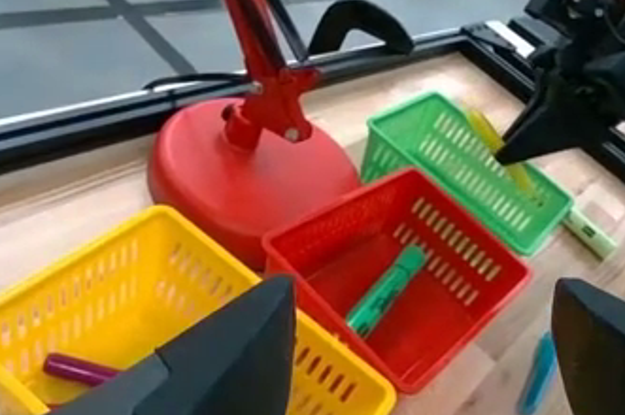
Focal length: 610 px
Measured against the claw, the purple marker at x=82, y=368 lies left.
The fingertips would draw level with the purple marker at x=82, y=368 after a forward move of 13.9 centimetres.
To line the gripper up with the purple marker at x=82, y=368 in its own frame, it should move 14.7 centimetres left and 11.2 centimetres down.
